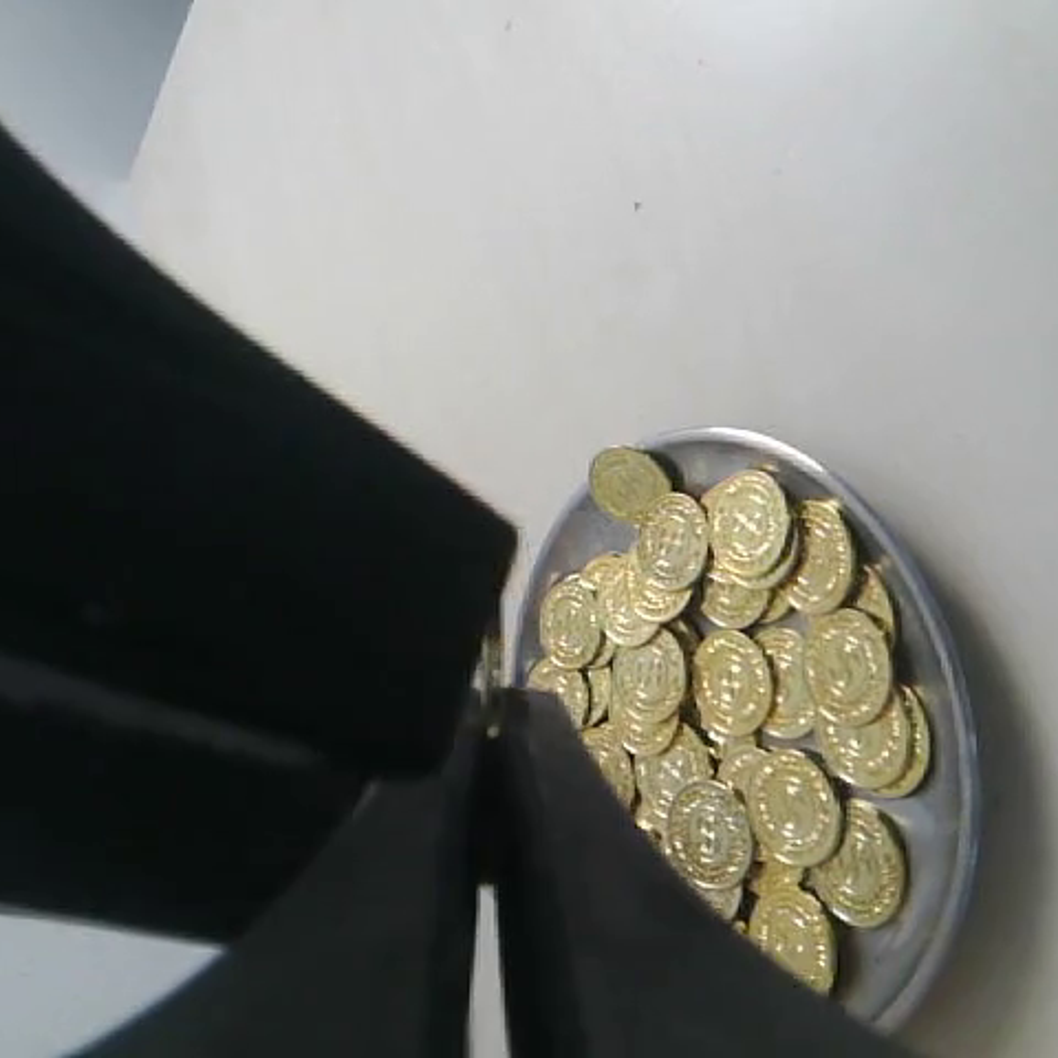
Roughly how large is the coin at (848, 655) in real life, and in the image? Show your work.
Physical size ≈ 3.3 cm
Edges: (848, 609), (848, 724)
Apparent size = 724 - 609 = 115 px
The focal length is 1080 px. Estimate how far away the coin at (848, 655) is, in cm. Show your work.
Depth = focal length × physical size / apparent size = 1080 × 3.3 / 115 = 31.0 cm
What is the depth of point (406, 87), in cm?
58.9
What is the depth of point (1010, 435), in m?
0.293
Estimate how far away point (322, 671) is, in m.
0.085
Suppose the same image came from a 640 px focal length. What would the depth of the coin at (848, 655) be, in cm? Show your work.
Depth = focal length × physical size / apparent size = 640 × 3.3 / 115 = 18.4 cm
